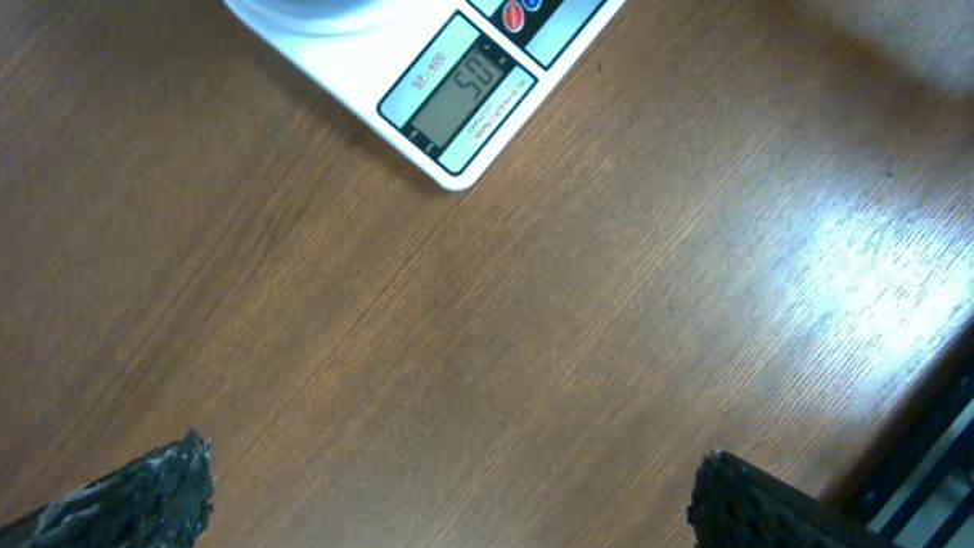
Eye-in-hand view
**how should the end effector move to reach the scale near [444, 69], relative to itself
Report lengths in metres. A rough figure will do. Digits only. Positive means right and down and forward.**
[-0.01, -0.06, 0.22]

